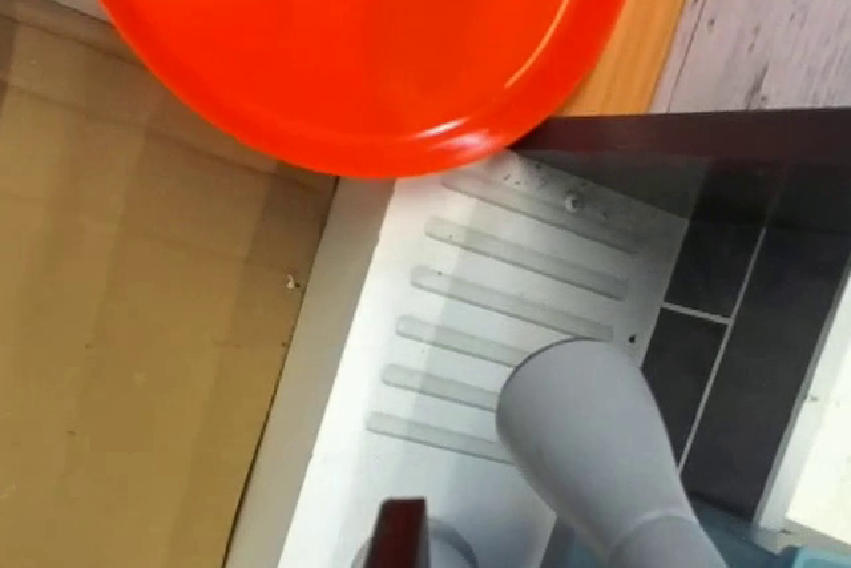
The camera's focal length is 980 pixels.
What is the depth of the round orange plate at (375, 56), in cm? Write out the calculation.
Actual span: about 14.4 cm
Edge pixels: (144, 59), (596, 59)
Span in the image = 596 - 144 = 452 px
Distance = focal length * actual span / span in the image = 980 * 14.4 / 452 = 31.2 cm
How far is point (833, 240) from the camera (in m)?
0.307
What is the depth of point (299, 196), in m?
0.430
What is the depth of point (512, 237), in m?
0.360
